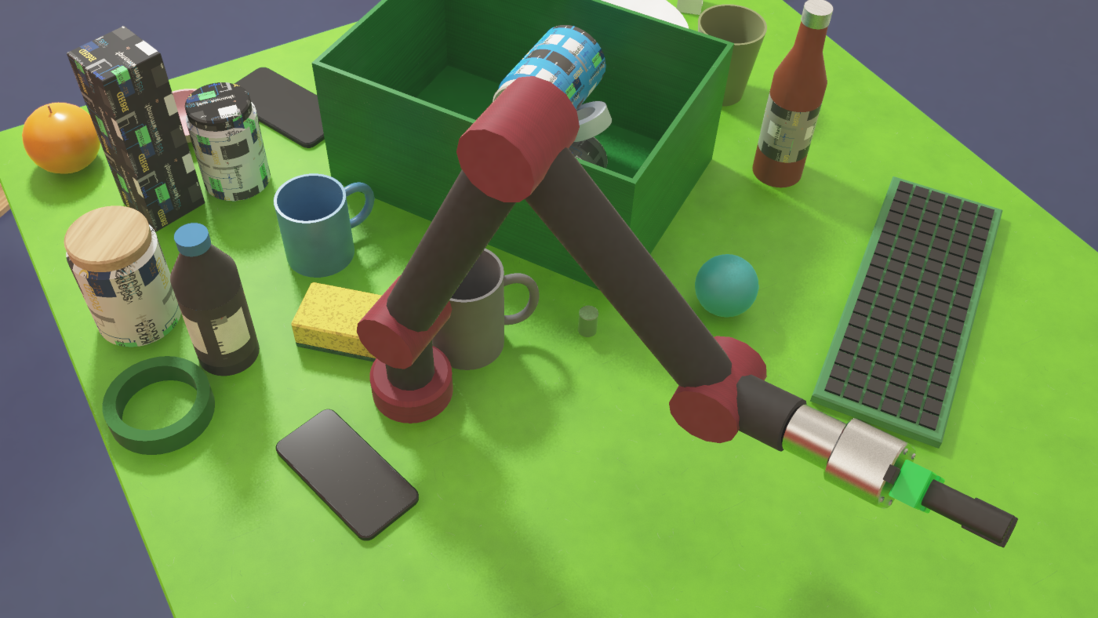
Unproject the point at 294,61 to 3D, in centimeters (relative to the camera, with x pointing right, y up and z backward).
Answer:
(-33.6, 32.7, -141.8)

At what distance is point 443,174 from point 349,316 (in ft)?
0.630

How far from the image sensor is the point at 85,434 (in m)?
2.073

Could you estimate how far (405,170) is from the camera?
1192 mm

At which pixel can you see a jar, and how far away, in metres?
[227, 141], 1.173 metres

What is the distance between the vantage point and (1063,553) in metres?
0.982

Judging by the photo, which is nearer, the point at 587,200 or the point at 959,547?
the point at 587,200

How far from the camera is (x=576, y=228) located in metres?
0.771

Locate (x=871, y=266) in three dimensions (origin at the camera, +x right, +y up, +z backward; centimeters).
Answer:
(35.6, 4.7, -118.5)

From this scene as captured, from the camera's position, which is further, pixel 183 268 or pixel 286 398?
pixel 286 398

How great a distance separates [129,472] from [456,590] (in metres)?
0.333

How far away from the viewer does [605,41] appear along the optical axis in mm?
1265

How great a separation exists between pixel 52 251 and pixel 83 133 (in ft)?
0.472

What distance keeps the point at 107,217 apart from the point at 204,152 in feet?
0.564

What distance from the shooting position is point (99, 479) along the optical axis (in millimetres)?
2010

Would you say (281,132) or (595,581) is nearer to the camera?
(595,581)

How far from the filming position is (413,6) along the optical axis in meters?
1.280

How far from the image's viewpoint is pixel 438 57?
138.7 centimetres
